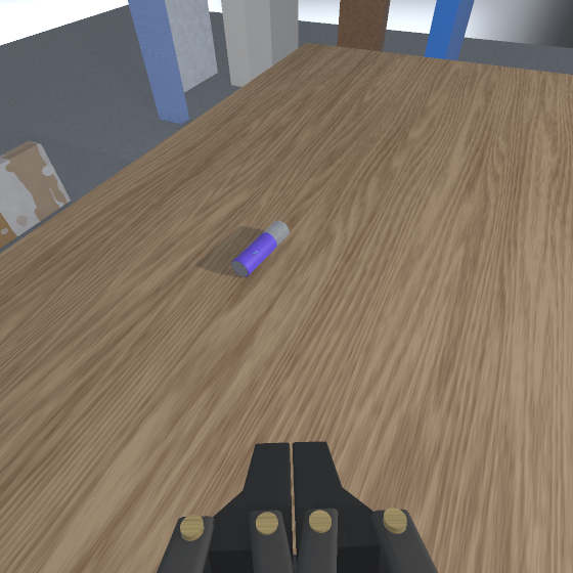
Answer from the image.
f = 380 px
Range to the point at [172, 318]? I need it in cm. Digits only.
23.3
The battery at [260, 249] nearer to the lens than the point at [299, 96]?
yes
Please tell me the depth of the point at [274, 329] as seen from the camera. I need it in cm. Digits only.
22.5
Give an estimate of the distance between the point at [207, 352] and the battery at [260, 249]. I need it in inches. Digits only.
3.1
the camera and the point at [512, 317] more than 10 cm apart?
yes
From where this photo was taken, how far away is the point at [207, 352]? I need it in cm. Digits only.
21.5
